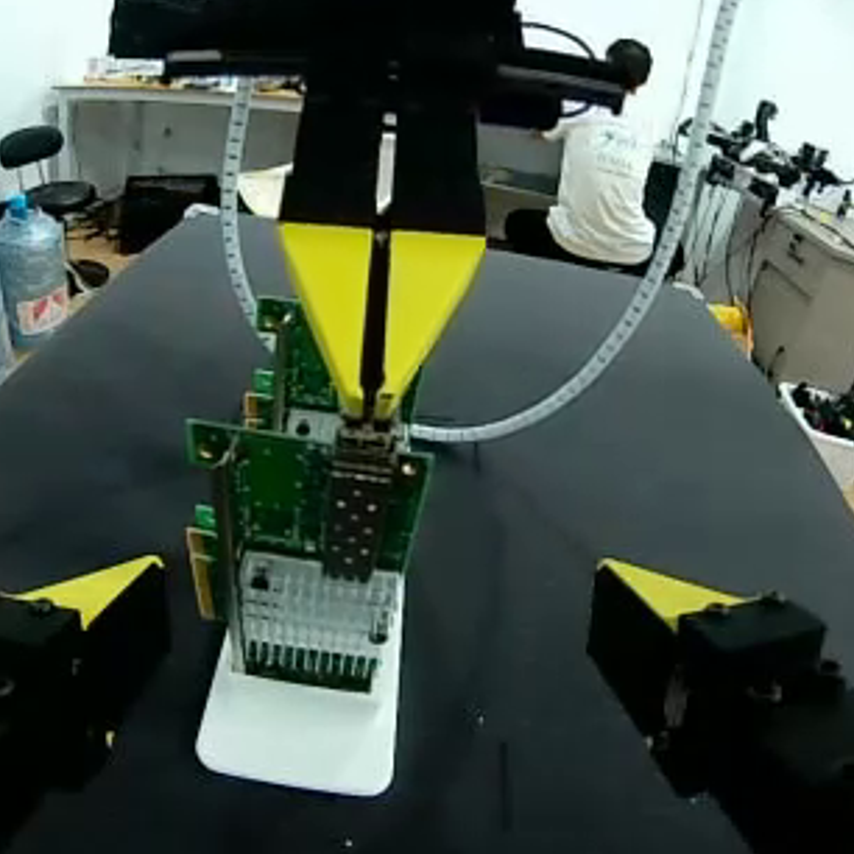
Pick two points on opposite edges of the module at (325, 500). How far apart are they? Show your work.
True size ≈ 5.8 cm
Opposite edges: (211, 473), (417, 523)
Size in pixels = sqrt((417 - 211)^2 + (523 - 473)^2) = 212 px
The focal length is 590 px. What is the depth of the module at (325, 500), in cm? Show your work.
Depth = focal length * true size / size in pixels = 590 * 5.8 / 212 = 16.1 cm
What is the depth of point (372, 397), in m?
0.118
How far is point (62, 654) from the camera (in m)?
0.063
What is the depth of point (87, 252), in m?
2.407
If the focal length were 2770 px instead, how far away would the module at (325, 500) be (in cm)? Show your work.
Depth = focal length * true size / size in pixels = 2770 * 5.8 / 212 = 75.8 cm
